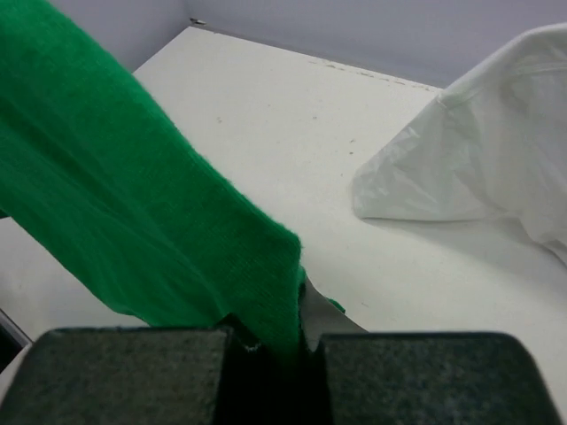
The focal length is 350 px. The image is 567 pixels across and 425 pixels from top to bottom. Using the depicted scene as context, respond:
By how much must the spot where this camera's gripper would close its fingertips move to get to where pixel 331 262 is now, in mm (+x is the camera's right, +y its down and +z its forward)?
(58, 43, 326)

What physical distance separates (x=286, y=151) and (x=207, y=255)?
520 mm

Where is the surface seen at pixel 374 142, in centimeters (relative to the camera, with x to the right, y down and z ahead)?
(13.9, -12.5, 57.9)

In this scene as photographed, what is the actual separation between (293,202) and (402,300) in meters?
0.213

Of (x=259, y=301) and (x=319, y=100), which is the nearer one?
(x=259, y=301)

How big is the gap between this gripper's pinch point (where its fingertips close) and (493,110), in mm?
263

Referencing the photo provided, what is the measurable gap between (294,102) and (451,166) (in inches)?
14.70

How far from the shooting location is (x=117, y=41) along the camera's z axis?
2.595ft

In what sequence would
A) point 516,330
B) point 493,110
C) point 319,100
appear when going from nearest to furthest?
point 493,110
point 516,330
point 319,100

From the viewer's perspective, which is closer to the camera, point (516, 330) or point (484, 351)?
point (484, 351)

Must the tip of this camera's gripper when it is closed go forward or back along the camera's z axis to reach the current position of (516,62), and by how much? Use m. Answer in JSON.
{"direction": "forward", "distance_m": 0.117}

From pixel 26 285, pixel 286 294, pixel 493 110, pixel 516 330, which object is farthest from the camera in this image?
pixel 26 285

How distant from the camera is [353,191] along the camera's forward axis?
1.668 feet

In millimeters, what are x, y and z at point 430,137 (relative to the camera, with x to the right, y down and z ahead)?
(143, -83, 356)

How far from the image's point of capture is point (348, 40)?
70.2 cm

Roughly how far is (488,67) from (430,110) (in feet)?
0.211

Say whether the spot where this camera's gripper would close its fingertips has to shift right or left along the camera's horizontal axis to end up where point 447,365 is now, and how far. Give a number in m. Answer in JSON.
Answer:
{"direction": "right", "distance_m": 0.016}

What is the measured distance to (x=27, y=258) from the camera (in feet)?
1.818

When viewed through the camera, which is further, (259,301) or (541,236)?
(541,236)

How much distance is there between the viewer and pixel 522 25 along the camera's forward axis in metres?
0.515

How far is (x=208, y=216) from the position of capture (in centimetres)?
8.9

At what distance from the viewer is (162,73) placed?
78.0cm

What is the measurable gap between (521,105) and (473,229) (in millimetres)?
220

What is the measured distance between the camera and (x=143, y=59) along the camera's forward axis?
861 millimetres

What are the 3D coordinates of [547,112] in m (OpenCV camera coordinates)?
(0.209, -0.085, 0.279)

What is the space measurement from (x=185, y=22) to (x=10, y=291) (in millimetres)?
763

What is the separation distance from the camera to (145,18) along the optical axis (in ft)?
2.706
